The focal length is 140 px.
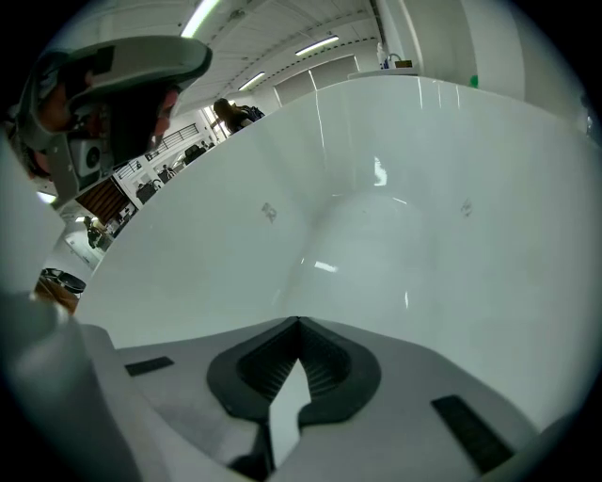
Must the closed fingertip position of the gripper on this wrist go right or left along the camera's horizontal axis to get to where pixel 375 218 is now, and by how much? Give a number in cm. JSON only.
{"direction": "right", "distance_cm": 30.3}

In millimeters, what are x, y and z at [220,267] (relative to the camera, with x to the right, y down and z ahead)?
(-191, 56, 318)

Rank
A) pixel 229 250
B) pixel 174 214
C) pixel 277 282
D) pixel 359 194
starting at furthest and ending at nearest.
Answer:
pixel 359 194 > pixel 277 282 > pixel 229 250 > pixel 174 214

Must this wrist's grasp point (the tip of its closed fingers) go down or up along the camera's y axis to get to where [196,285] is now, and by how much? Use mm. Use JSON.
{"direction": "down", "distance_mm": 39}

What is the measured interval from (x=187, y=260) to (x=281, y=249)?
27.4 cm

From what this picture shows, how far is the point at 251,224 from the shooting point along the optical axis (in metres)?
0.39

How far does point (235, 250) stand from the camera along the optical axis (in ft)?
1.15

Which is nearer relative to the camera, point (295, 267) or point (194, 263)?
point (194, 263)

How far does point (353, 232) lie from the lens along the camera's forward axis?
1.698 feet

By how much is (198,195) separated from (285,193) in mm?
283

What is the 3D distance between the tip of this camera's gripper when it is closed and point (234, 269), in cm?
28.8

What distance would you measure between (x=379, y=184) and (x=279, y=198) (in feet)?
1.53

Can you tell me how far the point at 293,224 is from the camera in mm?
512

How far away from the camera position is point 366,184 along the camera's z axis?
606 mm

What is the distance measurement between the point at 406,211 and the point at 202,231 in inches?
25.86

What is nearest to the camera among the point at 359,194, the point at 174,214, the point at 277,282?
the point at 174,214

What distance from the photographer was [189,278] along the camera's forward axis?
262 millimetres

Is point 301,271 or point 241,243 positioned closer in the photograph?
point 241,243

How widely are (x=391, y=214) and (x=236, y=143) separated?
0.58 m

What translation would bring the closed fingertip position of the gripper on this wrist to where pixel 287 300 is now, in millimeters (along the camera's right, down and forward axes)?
(-32, 132, 345)

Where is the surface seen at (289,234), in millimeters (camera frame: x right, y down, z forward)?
(-35, -34, 493)

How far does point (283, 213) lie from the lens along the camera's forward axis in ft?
1.57

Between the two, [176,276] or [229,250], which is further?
[229,250]

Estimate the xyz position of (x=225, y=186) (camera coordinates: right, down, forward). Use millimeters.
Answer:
(-189, -147, 326)

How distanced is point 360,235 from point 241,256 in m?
0.41

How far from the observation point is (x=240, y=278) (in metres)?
0.36

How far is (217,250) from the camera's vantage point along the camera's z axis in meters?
0.31
